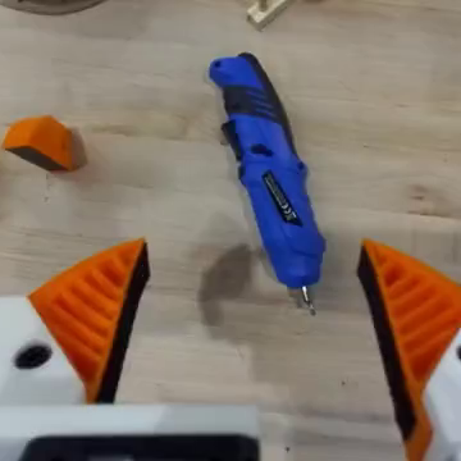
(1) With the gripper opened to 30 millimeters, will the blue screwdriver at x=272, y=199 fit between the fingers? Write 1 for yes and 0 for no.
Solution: 0
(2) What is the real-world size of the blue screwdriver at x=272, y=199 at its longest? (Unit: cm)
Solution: About 19.9 centimeters.
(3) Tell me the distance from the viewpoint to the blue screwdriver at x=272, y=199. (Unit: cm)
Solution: Around 37.1 centimeters.
